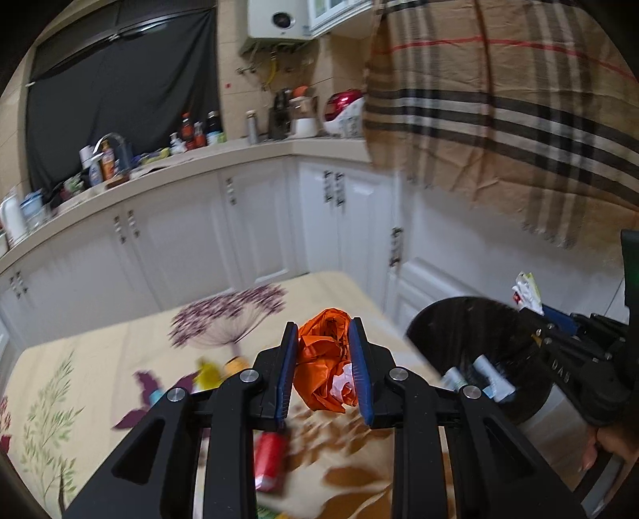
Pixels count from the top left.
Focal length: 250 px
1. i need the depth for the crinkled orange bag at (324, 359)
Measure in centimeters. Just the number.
11.6
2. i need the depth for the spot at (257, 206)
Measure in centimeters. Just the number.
104.8
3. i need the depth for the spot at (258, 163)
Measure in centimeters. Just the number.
95.7
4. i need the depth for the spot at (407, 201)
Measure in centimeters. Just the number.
59.2
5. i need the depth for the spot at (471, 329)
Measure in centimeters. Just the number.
41.1
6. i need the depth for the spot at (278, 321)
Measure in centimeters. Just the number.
29.5
